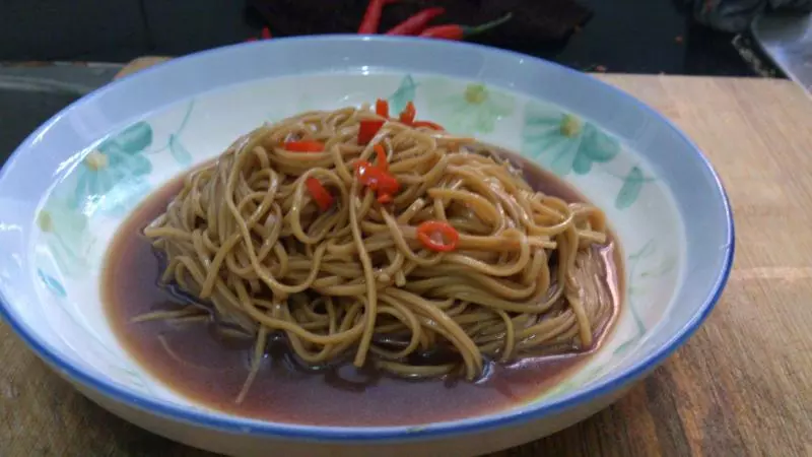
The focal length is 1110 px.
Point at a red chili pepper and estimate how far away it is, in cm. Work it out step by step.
Position in the image: (463, 29)
Edges: (420, 36), (510, 19)
Span in pixels = √((510 − 420)² + (36 − 19)²) = 92 px
Actual span ≈ 3.8 cm
Depth = focal length × actual span ÷ span in pixels = 1110 × 3.8 ÷ 92 = 45.8 cm
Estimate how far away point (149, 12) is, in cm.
51.6
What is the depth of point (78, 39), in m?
0.504
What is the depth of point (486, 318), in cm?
27.8
